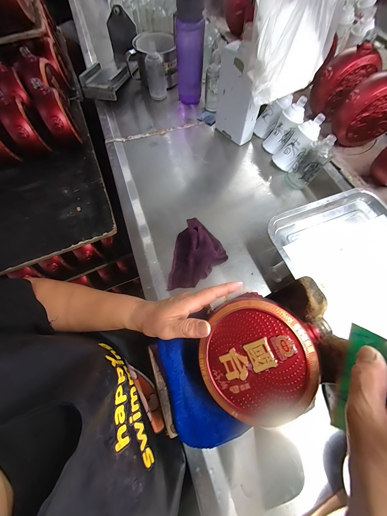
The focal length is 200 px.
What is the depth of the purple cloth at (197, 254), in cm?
38.9
